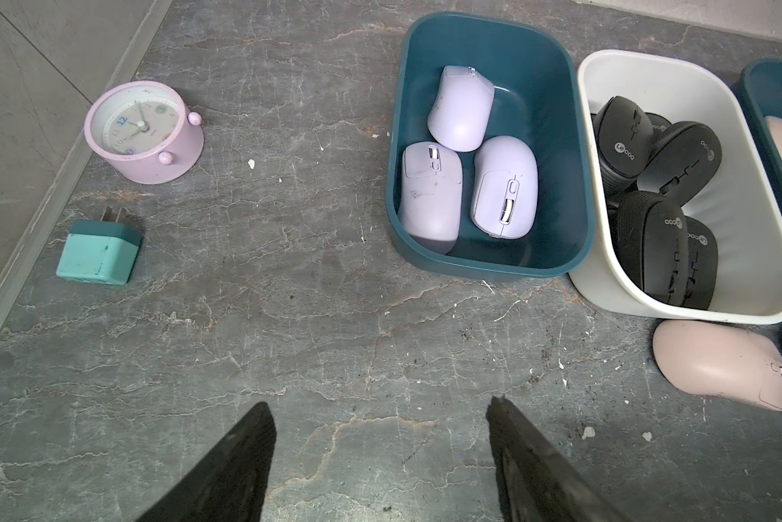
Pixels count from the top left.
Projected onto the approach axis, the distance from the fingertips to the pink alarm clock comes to 229 mm.
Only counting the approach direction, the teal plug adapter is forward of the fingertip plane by 149 mm.
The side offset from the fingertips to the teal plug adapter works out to 226 mm to the left.
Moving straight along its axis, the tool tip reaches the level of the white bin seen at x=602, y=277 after 142 mm.
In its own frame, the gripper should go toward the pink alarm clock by 219 mm to the left and 64 mm up.
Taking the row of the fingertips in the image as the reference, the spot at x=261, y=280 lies above it.
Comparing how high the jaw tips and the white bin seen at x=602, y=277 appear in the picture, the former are lower.
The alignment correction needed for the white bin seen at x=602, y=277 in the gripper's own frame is 175 mm to the right and 34 mm down.
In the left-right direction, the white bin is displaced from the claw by 175 mm to the right.
